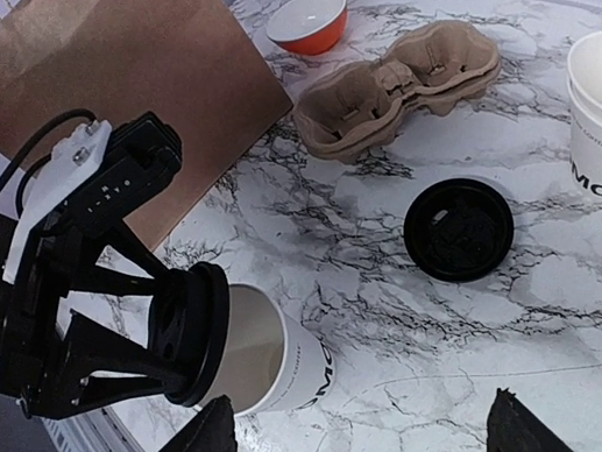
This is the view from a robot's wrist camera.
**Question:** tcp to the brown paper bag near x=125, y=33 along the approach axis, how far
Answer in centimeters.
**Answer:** About 28.2 cm.

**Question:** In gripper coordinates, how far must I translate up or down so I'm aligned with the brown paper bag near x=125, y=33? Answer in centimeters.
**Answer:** 10.8 cm up.

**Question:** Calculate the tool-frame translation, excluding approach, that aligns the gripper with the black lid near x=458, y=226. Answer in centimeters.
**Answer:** 8.6 cm to the right, then 6.6 cm down.

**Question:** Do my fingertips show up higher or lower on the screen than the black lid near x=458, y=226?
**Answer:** Lower.

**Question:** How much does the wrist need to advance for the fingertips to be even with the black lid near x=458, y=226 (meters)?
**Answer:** About 0.235 m.

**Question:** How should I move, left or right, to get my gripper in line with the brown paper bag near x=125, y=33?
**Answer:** Left.

